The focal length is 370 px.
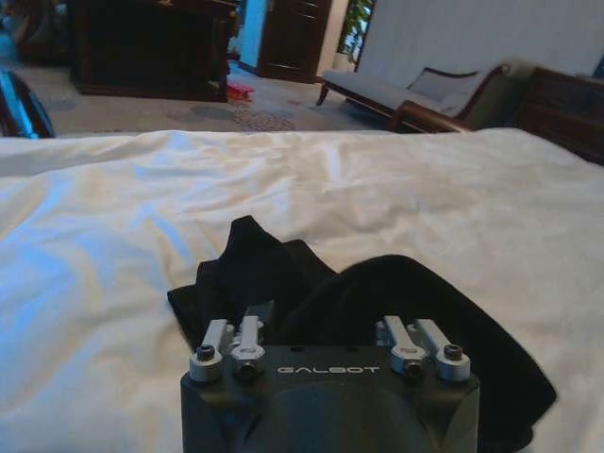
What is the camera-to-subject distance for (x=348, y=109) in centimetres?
420.7

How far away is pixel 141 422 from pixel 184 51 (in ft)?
11.12

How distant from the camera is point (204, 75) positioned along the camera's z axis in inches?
129.29

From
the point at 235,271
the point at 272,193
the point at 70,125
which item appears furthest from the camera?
the point at 70,125

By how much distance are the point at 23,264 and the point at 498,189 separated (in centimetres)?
77.7

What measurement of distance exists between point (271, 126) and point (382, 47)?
2.02 m

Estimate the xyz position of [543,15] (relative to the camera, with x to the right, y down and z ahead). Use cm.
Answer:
(194.9, -171.0, 291.4)

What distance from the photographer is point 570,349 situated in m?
0.38

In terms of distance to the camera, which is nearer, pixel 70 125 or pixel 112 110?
pixel 70 125

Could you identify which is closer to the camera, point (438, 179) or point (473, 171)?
point (438, 179)

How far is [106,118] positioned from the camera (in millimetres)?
2382

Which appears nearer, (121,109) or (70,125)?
(70,125)

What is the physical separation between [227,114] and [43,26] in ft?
5.19

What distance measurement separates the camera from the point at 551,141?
8.462 ft

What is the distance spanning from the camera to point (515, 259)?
510mm

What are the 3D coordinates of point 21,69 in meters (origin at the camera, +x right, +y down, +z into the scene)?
(-2.261, -1.312, 2.979)

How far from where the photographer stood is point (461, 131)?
161.2cm

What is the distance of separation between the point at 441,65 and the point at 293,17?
77.95 inches

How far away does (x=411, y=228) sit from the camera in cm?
52.3

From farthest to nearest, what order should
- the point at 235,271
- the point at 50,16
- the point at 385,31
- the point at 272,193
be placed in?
the point at 385,31 > the point at 50,16 > the point at 272,193 > the point at 235,271

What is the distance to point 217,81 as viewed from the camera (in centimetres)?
333.9

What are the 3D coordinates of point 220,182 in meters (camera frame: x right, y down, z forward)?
(-0.108, -0.065, 0.512)

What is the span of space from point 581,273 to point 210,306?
0.51 meters
